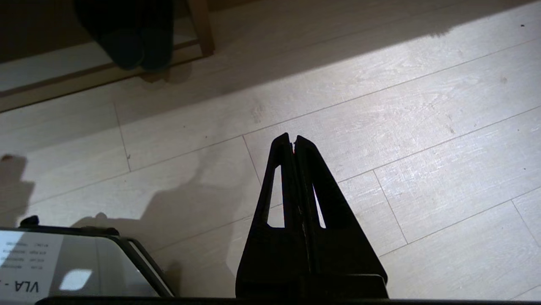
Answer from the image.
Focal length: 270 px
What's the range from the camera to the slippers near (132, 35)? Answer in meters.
0.636 meters
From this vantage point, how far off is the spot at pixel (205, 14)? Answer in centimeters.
61.2 centimeters
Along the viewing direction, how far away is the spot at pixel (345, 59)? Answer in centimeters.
77.6 centimeters
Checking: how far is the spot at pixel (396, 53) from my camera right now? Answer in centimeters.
79.3 centimeters
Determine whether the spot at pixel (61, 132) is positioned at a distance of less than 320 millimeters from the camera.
nope
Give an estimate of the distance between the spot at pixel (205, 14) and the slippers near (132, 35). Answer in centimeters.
18.1 centimeters
